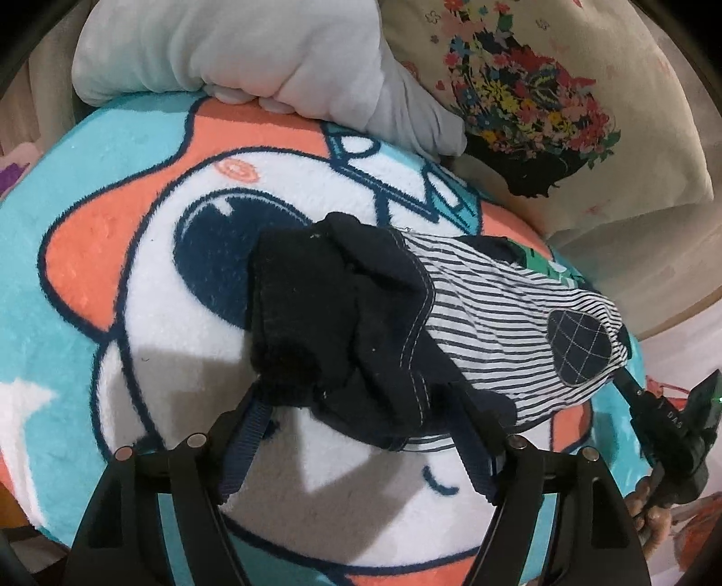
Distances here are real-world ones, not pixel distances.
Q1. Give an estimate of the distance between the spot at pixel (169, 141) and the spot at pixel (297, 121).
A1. 0.109 metres

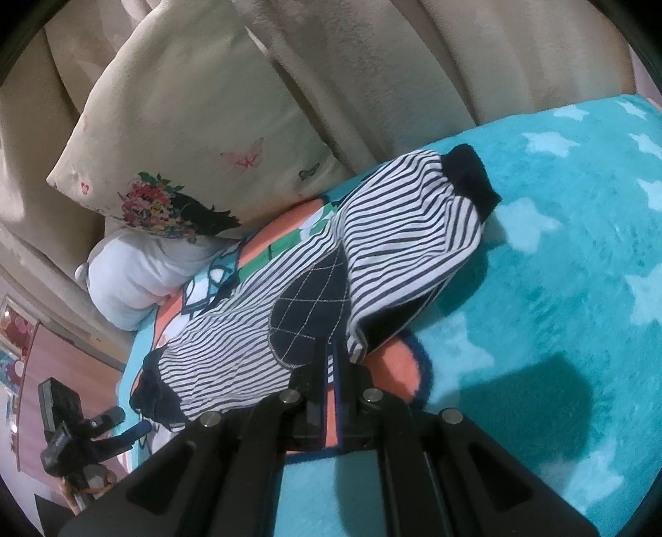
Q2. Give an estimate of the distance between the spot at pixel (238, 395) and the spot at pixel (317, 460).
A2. 0.093 metres

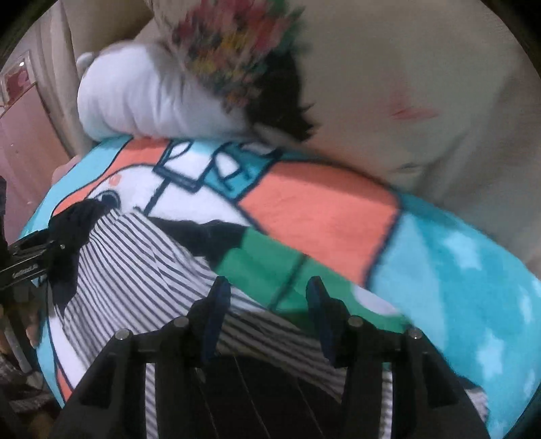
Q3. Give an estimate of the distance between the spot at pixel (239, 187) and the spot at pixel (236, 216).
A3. 0.036 metres

